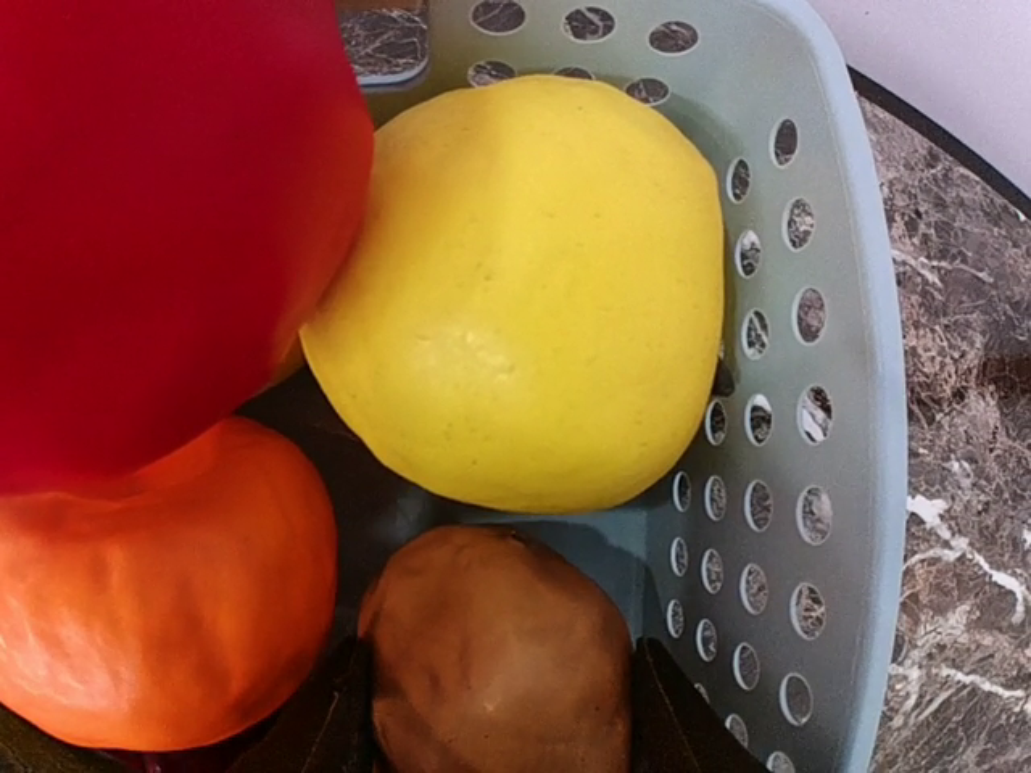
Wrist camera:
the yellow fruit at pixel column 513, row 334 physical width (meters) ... 0.050
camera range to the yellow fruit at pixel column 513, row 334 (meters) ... 0.064
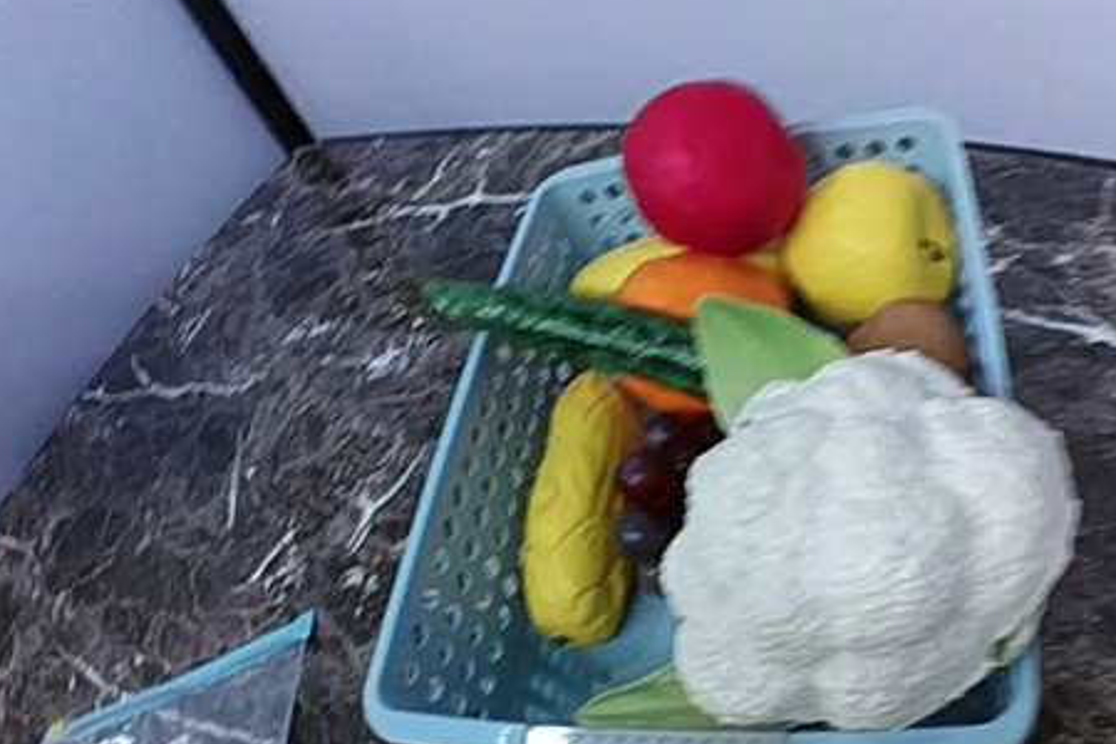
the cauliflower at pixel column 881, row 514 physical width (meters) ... 0.103
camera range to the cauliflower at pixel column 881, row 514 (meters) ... 0.189
